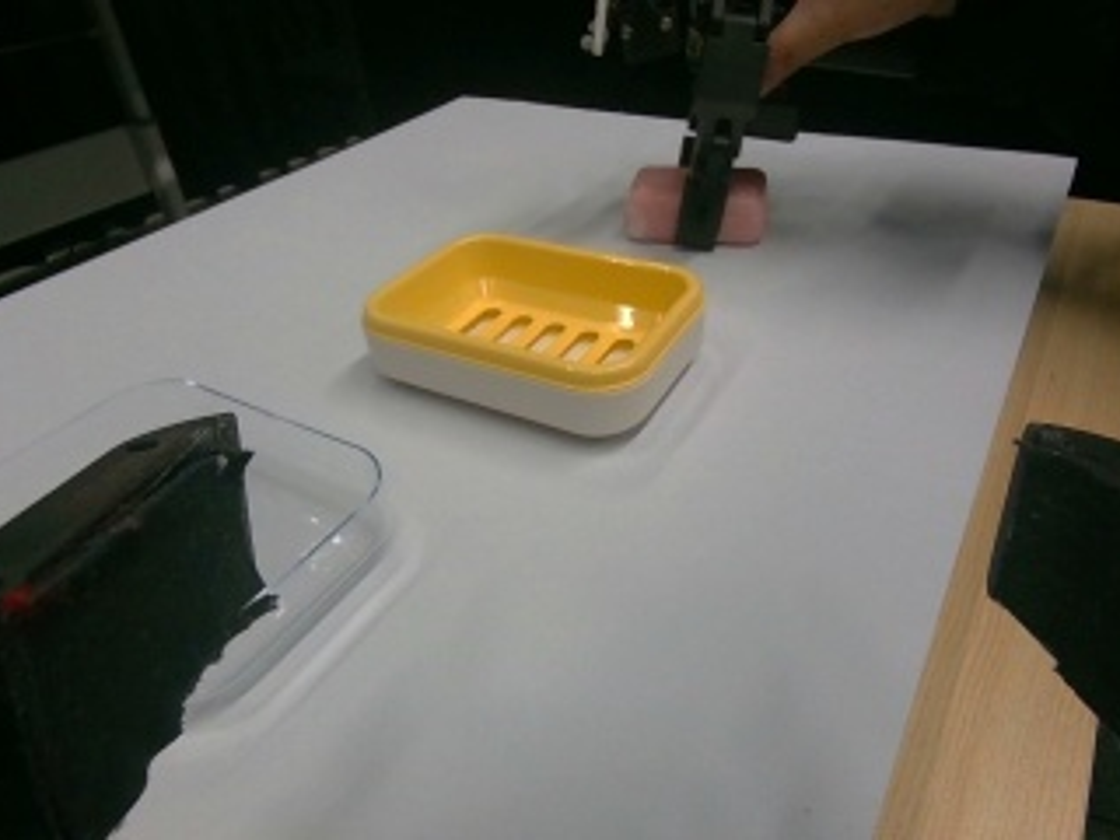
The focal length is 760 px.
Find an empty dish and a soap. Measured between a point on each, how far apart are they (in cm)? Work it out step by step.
Empty dish: at (537, 323), depth ~ 35.1 cm
Soap: at (747, 201), depth ~ 41.2 cm
Gap across the image ~ 13.5 cm
Depth gap = 41.2 - 35.1 = 6.1 cm
Total distance = sqrt(gap across the image**2 + depth gap**2) = sqrt(13.5**2 + 6.1**2) = 14.8 cm
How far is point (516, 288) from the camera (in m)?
0.368
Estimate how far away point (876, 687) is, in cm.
20.5
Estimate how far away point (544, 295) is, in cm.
36.1
